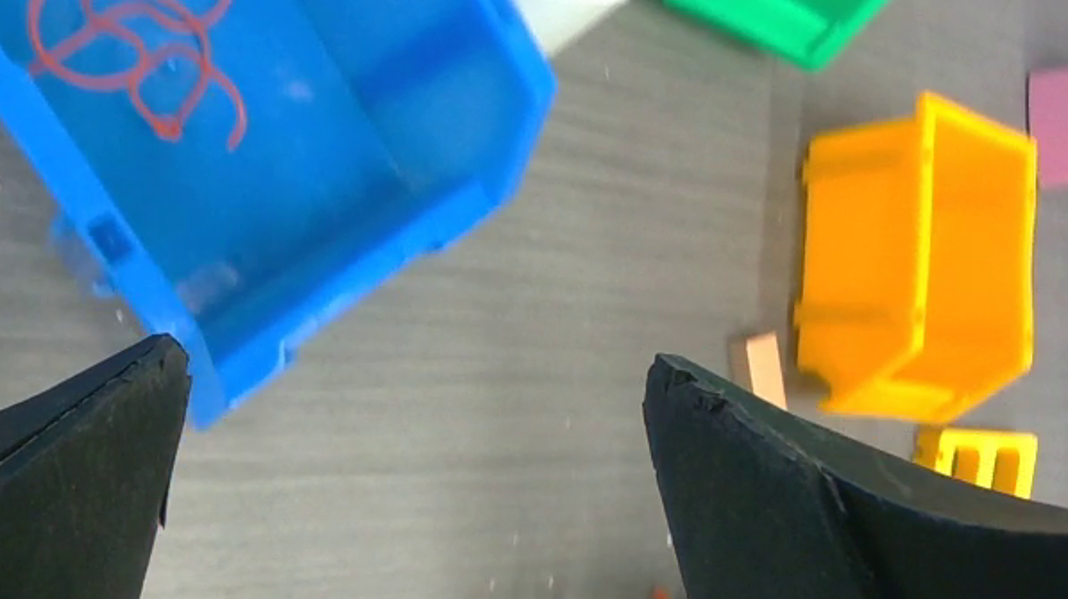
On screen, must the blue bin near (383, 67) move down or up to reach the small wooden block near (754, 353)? down
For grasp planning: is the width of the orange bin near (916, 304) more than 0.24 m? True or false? false
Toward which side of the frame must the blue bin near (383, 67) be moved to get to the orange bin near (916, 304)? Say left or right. right
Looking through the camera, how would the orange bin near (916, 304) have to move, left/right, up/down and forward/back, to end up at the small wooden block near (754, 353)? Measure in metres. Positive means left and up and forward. +0.073, -0.029, +0.033
